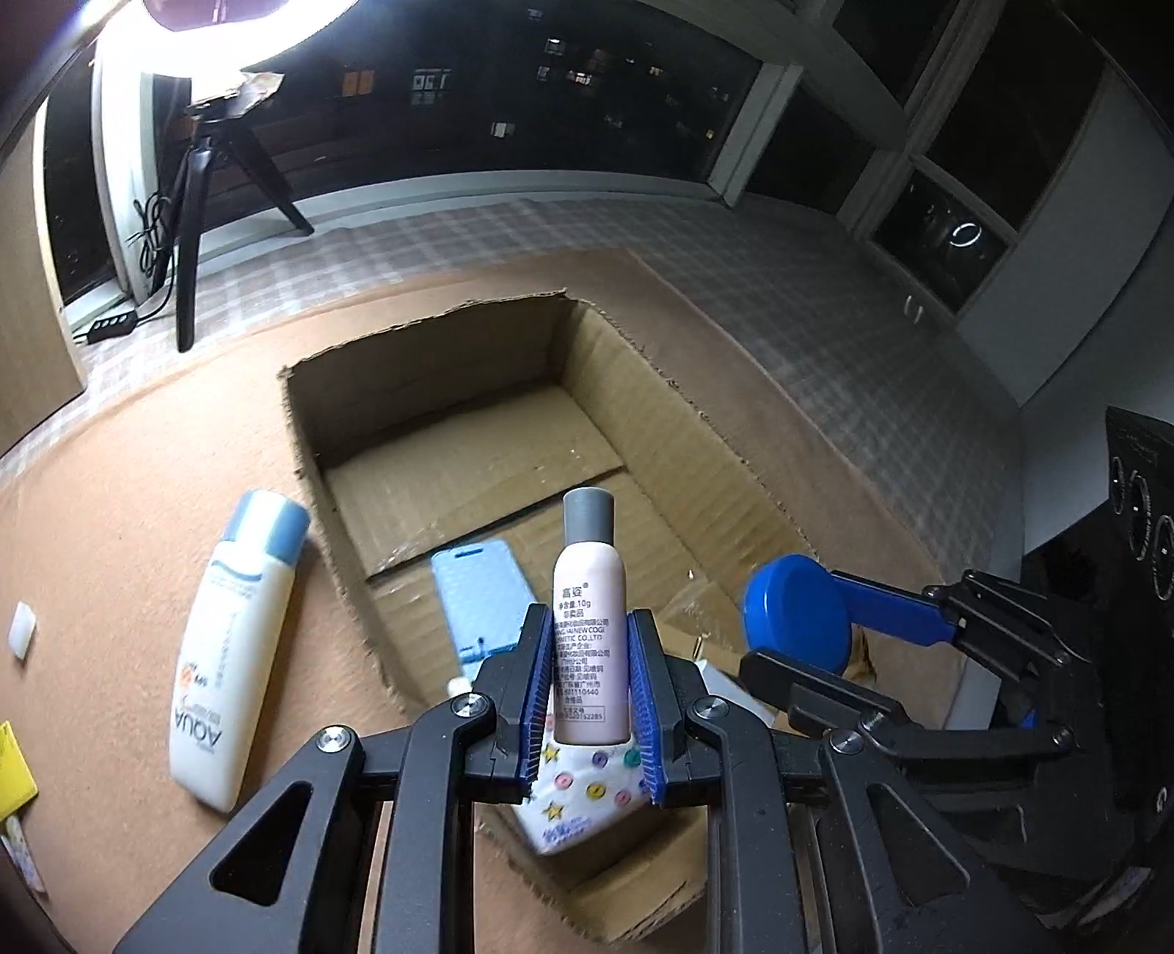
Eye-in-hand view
Determine the physical width of the white lotion bottle at pixel (593, 713). Give it in m. Roughly is fine. Answer in JSON. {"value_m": 0.02}
